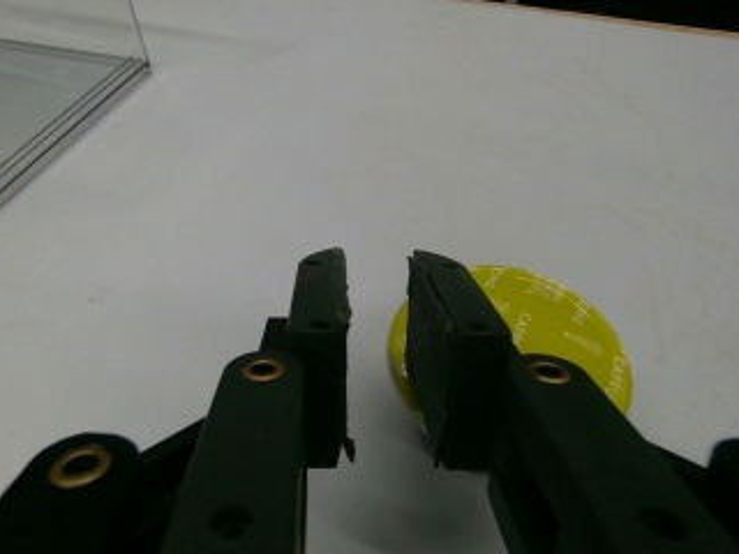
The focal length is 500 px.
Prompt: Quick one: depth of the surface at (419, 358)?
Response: 9.2 cm from the camera.

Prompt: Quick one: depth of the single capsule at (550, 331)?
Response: 10.9 cm from the camera.

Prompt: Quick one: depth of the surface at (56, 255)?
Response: 17.8 cm from the camera.

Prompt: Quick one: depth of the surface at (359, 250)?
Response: 18.5 cm from the camera.

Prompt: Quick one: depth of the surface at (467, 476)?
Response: 13.4 cm from the camera.

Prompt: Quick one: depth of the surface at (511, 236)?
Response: 19.3 cm from the camera.

